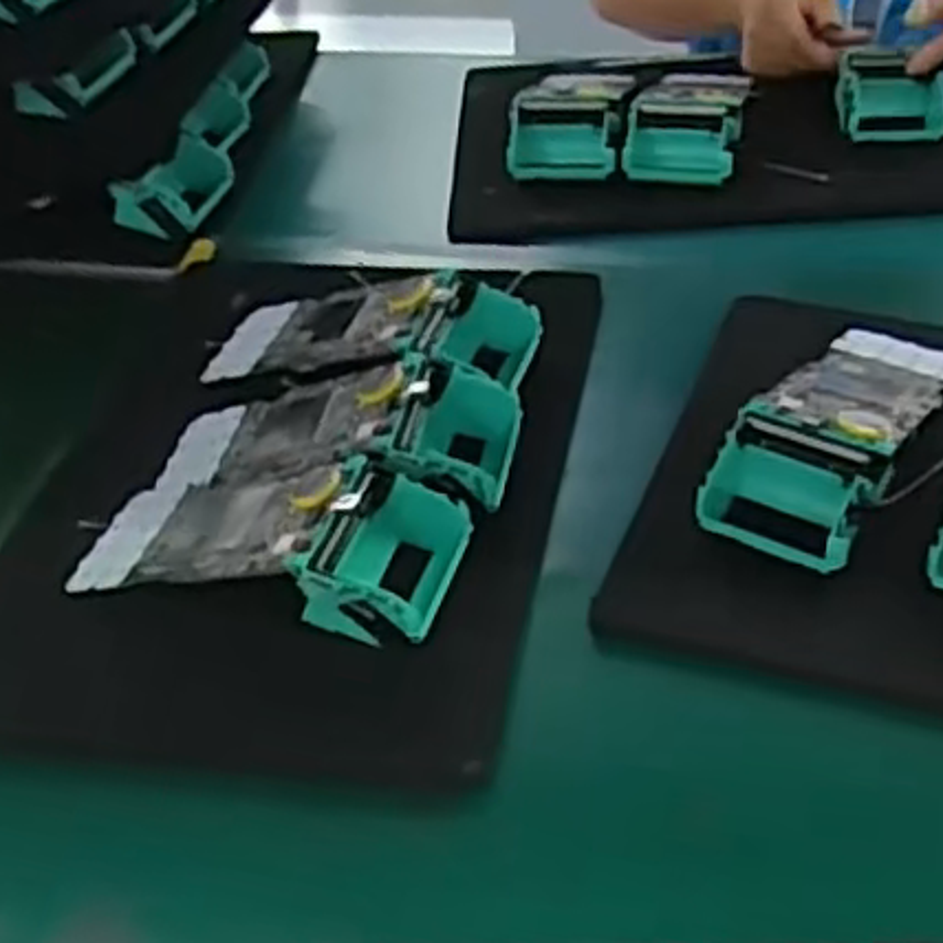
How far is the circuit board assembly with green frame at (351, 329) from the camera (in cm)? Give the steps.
Opposite edges: (231, 331), (541, 337)
Real span: about 16.3 cm
Span in pixels = sqrt((541 - 231)^2 + (337 - 331)^2) = 310 px
Focal length: about 1320 px
Distance from the camera = focal length * real span / span in pixels = 1320 * 16.3 / 310 = 69.4 cm
